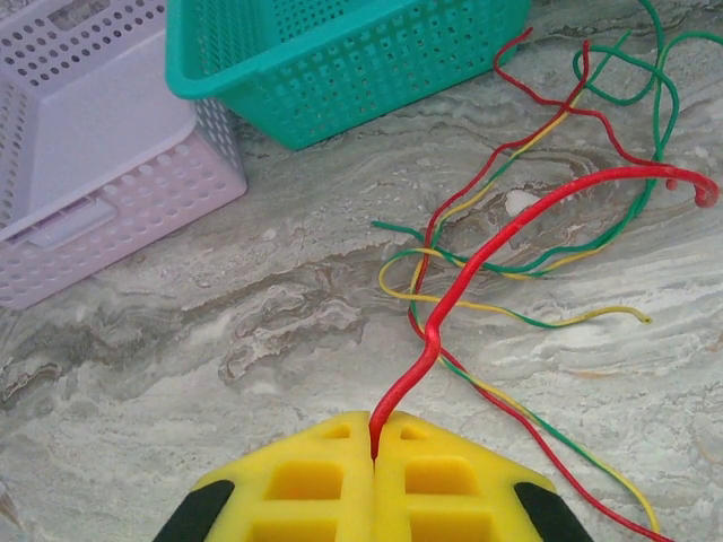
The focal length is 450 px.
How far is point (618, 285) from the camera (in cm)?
24.0
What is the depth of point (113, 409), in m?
0.31
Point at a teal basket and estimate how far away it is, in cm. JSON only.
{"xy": [307, 68], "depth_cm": 26.7}
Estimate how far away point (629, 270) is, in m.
0.24
